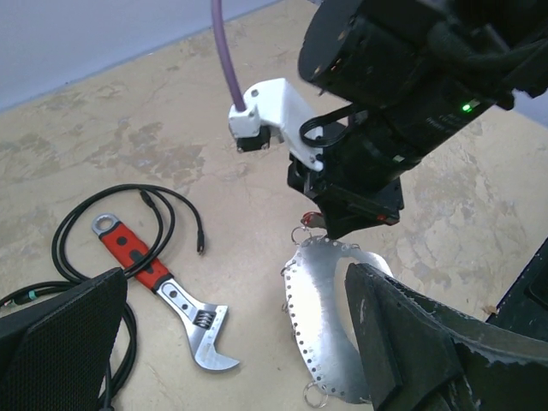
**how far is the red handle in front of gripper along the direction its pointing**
177 mm

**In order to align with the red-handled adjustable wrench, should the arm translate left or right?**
Left

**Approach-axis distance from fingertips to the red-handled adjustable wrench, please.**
97 mm

